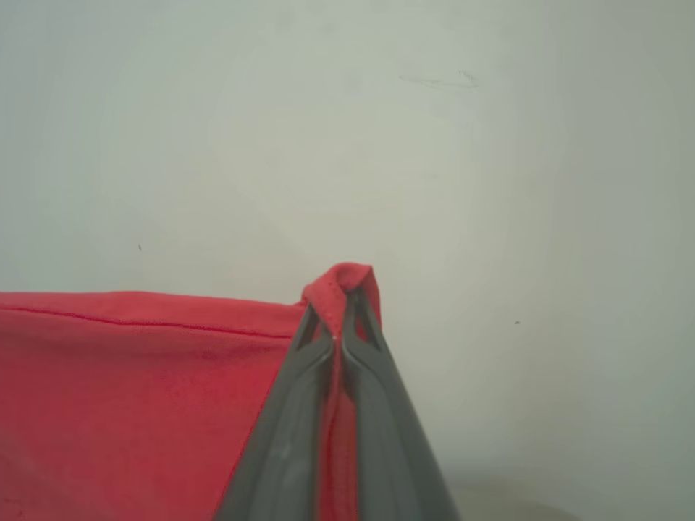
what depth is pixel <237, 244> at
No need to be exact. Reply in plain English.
It's roughly 529 mm from the lens.
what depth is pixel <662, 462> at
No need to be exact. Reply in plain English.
It's roughly 503 mm from the lens.
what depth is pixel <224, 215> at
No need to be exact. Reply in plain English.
It's roughly 523 mm from the lens.
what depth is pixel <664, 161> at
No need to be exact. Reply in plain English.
It's roughly 414 mm from the lens.
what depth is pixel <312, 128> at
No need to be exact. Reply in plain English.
It's roughly 478 mm from the lens.
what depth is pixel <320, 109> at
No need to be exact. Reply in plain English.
It's roughly 471 mm from the lens.
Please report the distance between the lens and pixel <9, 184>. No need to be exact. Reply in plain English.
Approximately 564 mm.
